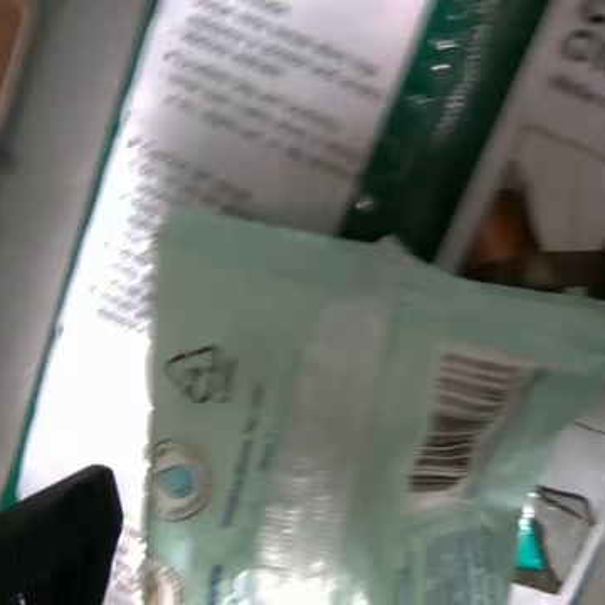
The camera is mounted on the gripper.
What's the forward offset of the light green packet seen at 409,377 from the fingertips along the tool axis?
Counting only the direction the gripper points, the light green packet seen at 409,377 is ahead of the jaw tips by 0.011 m.
